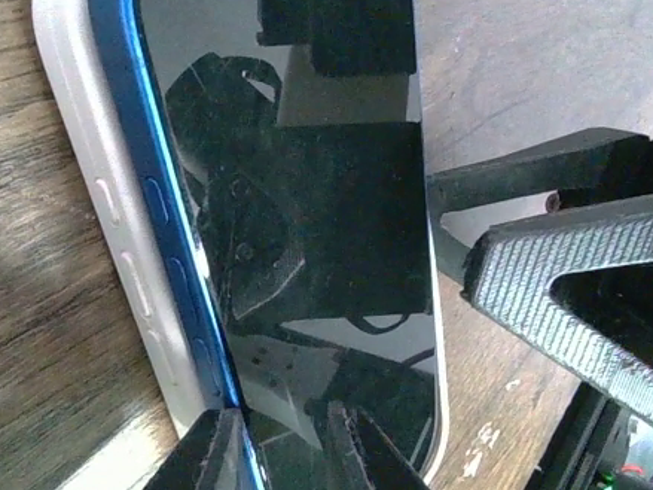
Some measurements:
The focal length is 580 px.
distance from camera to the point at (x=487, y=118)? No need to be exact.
198 millimeters

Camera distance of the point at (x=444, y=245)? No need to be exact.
159 millimeters

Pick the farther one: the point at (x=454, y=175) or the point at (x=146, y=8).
the point at (x=454, y=175)

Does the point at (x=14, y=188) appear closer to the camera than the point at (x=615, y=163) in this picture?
yep

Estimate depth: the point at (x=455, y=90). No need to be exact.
177 millimeters

